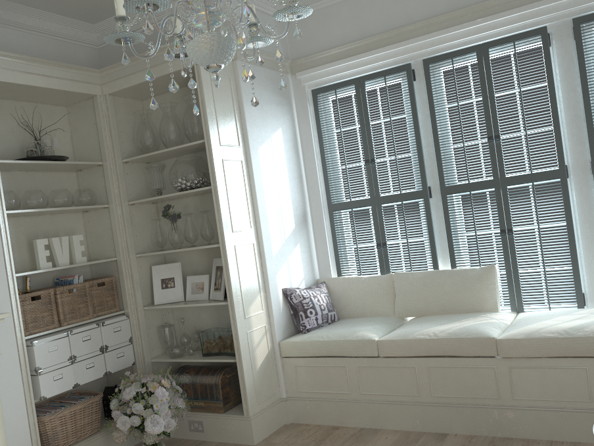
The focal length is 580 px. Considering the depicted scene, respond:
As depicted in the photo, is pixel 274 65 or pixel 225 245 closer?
pixel 225 245

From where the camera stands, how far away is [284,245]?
4.55 m

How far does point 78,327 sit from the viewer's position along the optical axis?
4017 mm

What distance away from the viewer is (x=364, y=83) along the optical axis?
4.63 m

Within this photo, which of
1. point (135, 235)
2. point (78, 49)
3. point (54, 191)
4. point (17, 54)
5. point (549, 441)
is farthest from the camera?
point (78, 49)

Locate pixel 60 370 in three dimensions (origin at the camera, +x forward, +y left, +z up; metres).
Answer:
(3.81, 1.55, -0.97)

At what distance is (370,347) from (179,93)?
2.42m

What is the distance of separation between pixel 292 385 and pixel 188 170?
1.75 m

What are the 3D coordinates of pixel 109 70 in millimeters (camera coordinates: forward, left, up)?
(4370, 1407, 1140)

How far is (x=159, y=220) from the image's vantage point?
454 centimetres

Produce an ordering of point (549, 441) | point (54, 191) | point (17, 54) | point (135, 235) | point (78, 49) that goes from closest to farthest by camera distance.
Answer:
point (549, 441)
point (17, 54)
point (54, 191)
point (135, 235)
point (78, 49)

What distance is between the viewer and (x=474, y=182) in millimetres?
4261

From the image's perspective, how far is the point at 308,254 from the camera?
485 cm

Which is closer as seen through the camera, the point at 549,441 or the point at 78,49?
the point at 549,441

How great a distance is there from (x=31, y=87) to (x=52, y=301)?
1464 millimetres

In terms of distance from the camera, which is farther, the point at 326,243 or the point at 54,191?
the point at 326,243

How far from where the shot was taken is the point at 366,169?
4.67m

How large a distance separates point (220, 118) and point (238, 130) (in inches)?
7.9

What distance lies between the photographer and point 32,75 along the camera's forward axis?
3930 millimetres

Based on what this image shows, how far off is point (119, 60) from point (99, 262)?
170 cm

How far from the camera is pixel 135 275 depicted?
4.43 m

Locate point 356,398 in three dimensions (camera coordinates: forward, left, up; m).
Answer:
(4.03, -0.41, -1.21)

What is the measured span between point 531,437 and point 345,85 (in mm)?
2868
